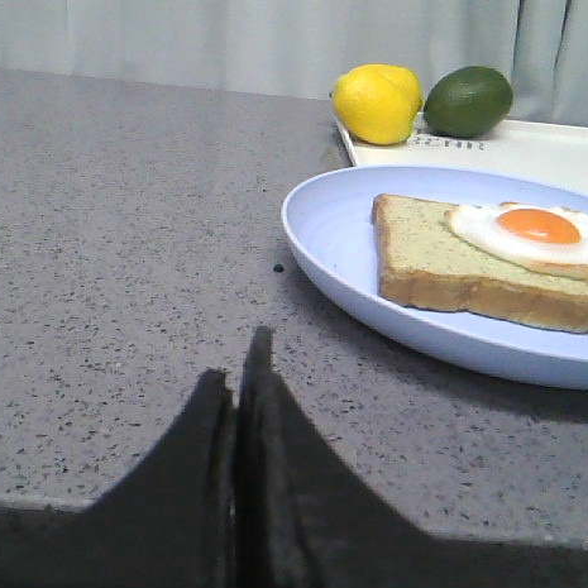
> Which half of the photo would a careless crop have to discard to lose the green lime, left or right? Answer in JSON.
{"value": "right"}
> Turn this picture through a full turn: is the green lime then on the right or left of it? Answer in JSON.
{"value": "right"}
